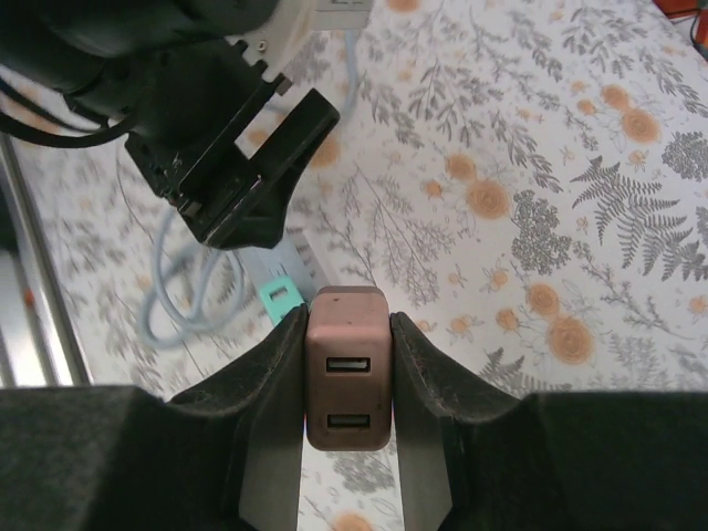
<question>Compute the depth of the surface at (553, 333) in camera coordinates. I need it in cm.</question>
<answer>About 38.0 cm from the camera.</answer>
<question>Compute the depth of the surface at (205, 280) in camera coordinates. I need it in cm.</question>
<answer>About 37.8 cm from the camera.</answer>
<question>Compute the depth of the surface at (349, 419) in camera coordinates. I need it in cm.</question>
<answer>About 12.6 cm from the camera.</answer>
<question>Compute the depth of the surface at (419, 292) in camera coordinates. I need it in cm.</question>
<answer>About 38.5 cm from the camera.</answer>
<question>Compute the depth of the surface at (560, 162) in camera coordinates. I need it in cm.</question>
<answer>About 43.7 cm from the camera.</answer>
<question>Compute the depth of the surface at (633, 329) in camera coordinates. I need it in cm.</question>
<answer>About 38.5 cm from the camera.</answer>
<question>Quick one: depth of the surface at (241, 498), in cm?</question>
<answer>Close to 6.0 cm.</answer>
